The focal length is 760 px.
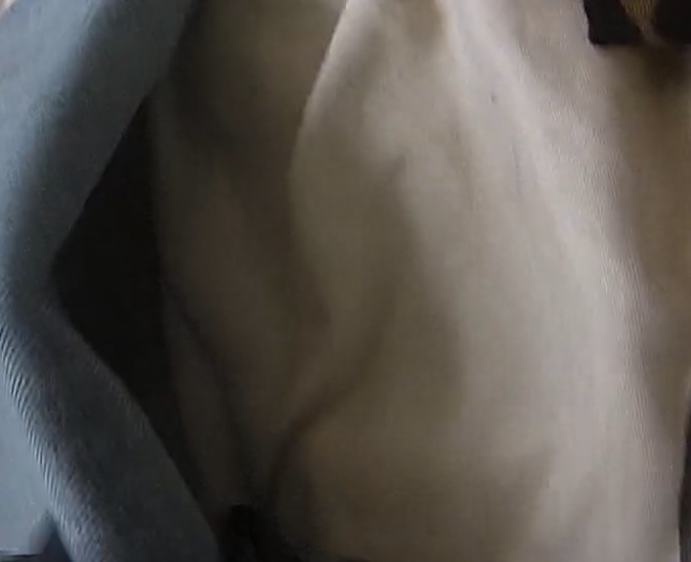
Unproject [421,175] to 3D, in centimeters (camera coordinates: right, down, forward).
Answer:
(1.4, -1.9, 13.7)

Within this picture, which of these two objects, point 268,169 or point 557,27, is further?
point 268,169

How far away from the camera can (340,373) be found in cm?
14.3

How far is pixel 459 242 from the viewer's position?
0.422ft

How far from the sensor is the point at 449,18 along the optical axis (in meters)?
0.134

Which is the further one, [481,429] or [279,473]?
[279,473]

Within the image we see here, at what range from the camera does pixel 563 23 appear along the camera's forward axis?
0.111 meters

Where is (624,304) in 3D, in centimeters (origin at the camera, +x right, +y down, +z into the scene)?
(3.9, 0.2, 10.2)

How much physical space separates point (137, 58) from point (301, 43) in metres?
0.039

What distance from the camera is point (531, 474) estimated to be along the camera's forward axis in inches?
4.38

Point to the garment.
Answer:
(3, 268)

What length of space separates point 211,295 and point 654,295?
10.3cm

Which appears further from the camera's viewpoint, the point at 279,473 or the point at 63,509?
the point at 279,473

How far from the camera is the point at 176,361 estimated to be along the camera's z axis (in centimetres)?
17.1

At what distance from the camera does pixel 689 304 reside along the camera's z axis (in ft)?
0.323

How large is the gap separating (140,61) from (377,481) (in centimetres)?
9.6

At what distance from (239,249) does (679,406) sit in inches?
4.17

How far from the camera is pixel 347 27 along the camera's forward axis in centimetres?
14.7
